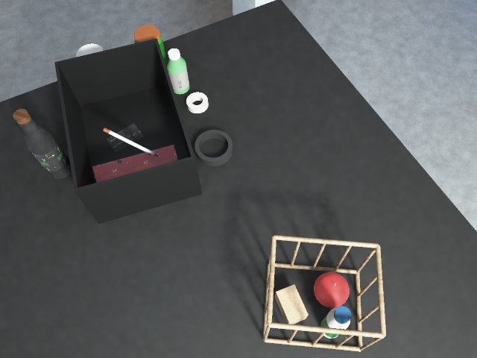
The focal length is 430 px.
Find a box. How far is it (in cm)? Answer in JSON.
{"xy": [291, 305], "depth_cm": 90.6}
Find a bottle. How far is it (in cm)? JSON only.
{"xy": [177, 71], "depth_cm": 116.2}
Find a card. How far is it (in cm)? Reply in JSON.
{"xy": [127, 133], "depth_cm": 117.3}
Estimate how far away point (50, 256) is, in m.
1.012
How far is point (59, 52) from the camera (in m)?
2.560
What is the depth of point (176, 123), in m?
1.187
